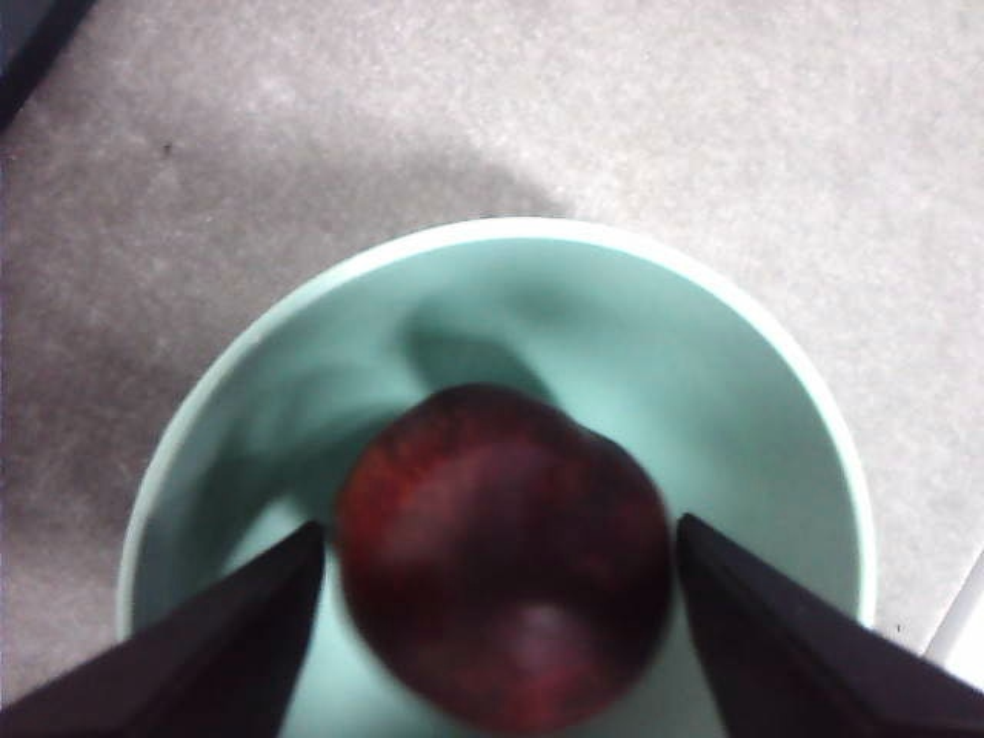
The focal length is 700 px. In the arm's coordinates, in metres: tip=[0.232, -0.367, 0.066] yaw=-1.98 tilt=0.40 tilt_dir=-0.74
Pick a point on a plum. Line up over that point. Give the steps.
Plum: at (506, 578)
Spot straight below the gripper: (509, 537)
Offset right in the image ~ -0.004 m
Offset up in the image ~ 0.002 m
Image right, in the arm's axes = (cos(yaw), sin(yaw)) = (cos(-1.98), sin(-1.98)) = (-0.398, -0.917)
Image up, in the arm's axes = (-sin(yaw), cos(yaw)) = (0.917, -0.398)
Move = offset right * image right + offset up * image up = -0.004 * (-0.398, -0.917) + 0.002 * (0.917, -0.398) = (0.003, 0.003) m
Goal = tip + move = (0.232, -0.367) + (0.003, 0.003) = (0.235, -0.364) m
Length of the move = sqrt(0.003**2 + 0.003**2) = 0.004 m
Lined up already (within 0.02 m)? 0.004 < 0.02, so yes
